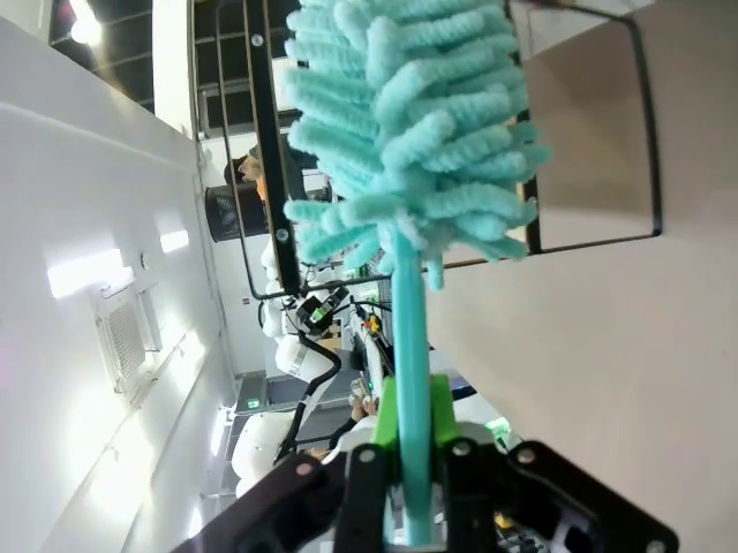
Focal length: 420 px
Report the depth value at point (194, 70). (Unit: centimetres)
503.0

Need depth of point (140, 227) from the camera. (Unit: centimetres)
338.6

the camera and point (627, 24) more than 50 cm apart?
No.

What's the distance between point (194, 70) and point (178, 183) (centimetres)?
181.1

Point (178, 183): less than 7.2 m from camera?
Yes.

